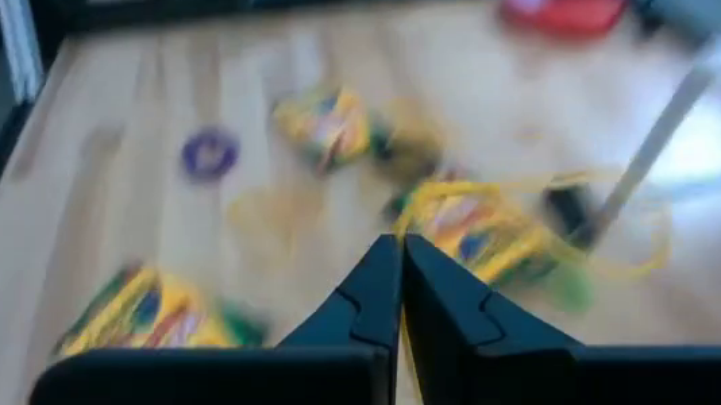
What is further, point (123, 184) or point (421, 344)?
point (123, 184)

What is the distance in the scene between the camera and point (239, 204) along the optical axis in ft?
1.171

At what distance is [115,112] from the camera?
434 mm

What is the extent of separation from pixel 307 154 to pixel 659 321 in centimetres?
29.3

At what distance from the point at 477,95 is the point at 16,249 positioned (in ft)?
1.377

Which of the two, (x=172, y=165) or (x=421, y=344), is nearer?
(x=421, y=344)

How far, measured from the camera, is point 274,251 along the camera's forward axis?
0.327m

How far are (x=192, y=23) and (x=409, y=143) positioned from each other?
341 mm

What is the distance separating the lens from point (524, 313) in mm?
68

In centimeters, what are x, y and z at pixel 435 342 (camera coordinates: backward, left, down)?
(-7.8, -1.3, 2.5)

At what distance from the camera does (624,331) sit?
0.928ft

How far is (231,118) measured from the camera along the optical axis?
1.396 feet

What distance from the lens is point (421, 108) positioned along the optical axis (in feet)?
1.413

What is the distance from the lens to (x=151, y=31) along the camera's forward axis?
0.533 m

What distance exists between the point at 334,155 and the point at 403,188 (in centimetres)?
6.8

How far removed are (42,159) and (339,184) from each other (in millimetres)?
268

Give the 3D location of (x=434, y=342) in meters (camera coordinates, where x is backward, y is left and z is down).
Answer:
(-0.079, -0.013, 0.025)

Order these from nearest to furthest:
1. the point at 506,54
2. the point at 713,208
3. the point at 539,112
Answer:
the point at 713,208, the point at 539,112, the point at 506,54

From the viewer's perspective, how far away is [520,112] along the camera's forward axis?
1.390 feet

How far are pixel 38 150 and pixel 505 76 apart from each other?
46.2cm

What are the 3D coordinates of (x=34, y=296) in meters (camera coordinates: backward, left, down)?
(-0.307, 0.225, 0.065)

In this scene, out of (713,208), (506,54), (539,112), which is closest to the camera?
(713,208)
